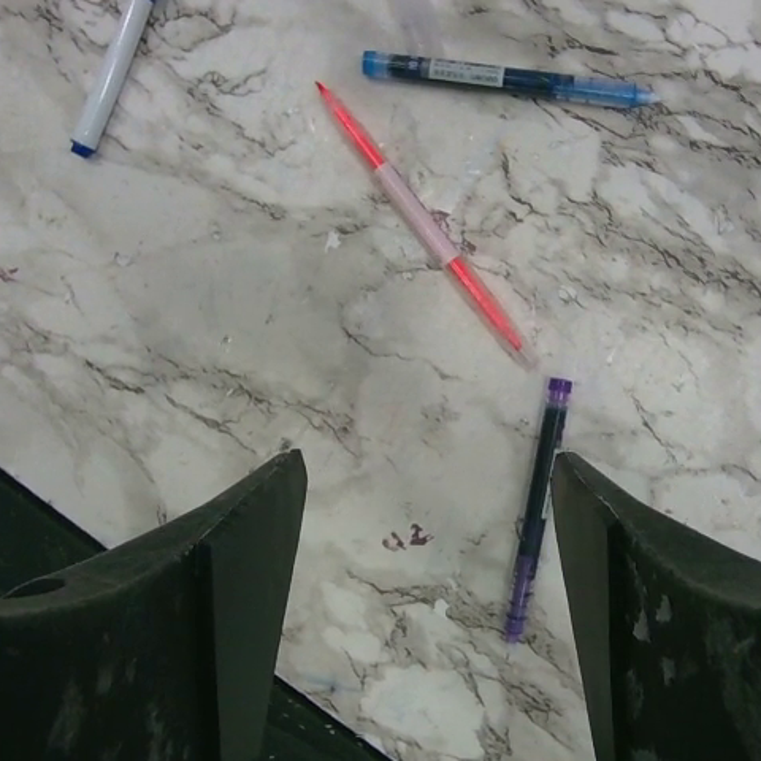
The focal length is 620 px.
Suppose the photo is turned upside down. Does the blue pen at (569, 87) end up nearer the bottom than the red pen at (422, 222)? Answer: yes
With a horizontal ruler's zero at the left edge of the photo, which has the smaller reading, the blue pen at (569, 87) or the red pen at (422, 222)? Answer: the red pen
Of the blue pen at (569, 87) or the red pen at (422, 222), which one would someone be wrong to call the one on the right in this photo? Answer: the red pen
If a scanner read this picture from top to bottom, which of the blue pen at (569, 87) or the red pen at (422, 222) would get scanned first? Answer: the blue pen
